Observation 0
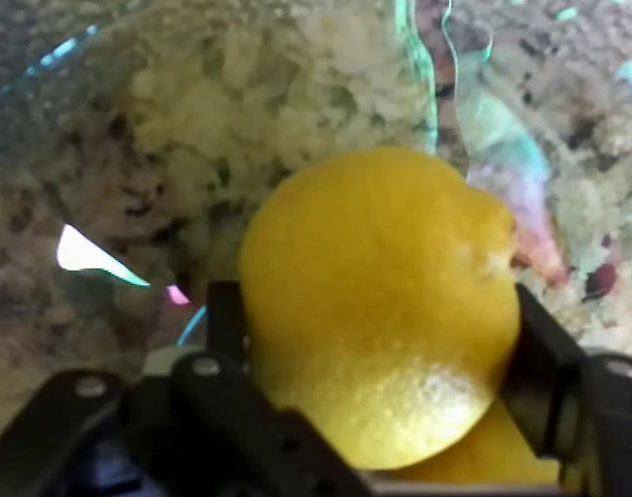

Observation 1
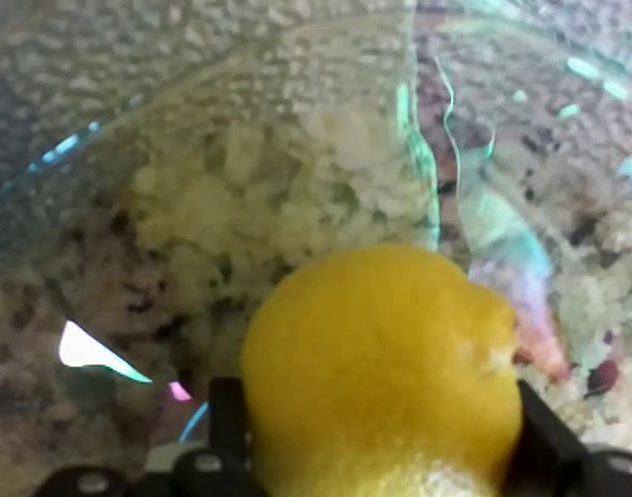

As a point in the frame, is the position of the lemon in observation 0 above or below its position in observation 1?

above

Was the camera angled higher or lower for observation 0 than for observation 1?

lower

